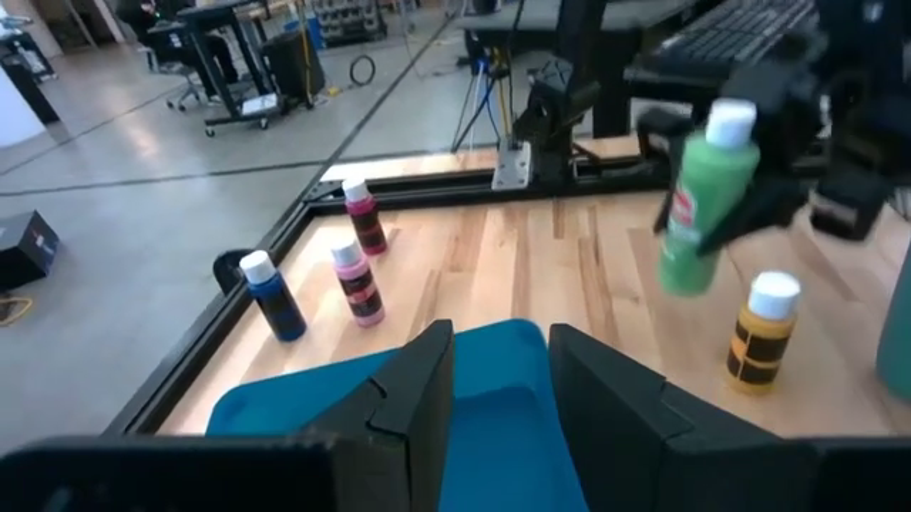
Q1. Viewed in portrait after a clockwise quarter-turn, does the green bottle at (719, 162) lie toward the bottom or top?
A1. bottom

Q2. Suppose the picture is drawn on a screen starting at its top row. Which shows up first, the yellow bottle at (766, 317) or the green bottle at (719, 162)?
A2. the green bottle

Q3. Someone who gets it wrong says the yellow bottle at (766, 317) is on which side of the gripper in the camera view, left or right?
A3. left

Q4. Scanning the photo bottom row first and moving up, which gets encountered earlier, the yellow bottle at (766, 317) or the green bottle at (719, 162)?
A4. the yellow bottle

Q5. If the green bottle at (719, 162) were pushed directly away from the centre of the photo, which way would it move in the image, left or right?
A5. right

